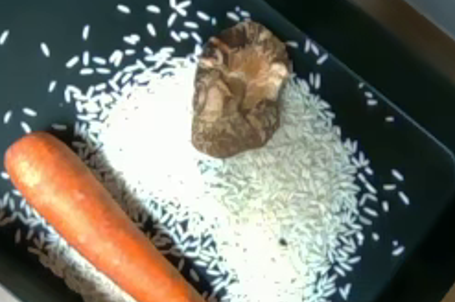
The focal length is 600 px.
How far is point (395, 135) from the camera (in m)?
0.293
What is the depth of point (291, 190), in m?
0.286
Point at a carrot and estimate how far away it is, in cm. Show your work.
Position in the image: (56, 183)
Endpoints: (102, 270), (144, 234)
Apparent span = √((144 - 102)² + (270 - 234)²) = 55 px
Physical span ≈ 2.4 cm
Distance from the camera = focal length · physical span / apparent span = 600 · 2.4 / 55 = 26.2 cm
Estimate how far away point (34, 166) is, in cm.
25.2
